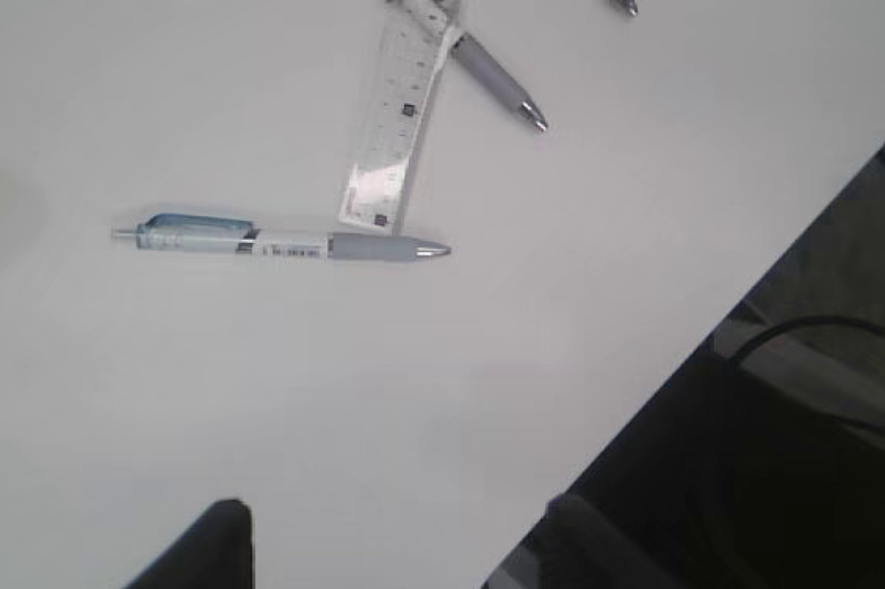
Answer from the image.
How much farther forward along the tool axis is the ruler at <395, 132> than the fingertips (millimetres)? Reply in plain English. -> Ignoring sideways offset, the ruler at <395, 132> is ahead of the fingertips along the gripper's pointing direction by 256 mm.
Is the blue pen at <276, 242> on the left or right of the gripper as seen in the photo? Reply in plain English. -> Horizontally, the blue pen at <276, 242> is offset from the gripper to the left.
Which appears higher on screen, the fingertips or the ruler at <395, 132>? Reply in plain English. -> In the camera image, the ruler at <395, 132> appears higher than the fingertips.
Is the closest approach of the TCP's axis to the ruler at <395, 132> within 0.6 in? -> No
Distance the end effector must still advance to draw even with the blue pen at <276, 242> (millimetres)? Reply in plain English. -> Depth-wise, along the approach, the blue pen at <276, 242> lies in front of the fingers by 232 mm.
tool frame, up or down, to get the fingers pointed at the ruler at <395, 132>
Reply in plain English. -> In the gripper frame, the vertical direction toward the ruler at <395, 132> is up.
